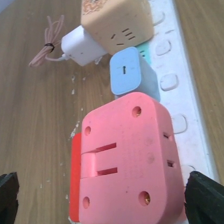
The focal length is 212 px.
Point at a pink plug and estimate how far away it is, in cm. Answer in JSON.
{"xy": [127, 162], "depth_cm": 9.9}
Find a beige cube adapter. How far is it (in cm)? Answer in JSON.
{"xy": [113, 11], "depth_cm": 19.3}
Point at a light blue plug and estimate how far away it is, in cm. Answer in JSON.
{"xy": [130, 76], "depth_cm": 17.0}
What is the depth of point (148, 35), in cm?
21.9
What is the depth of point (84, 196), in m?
0.112
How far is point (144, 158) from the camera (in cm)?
9.4
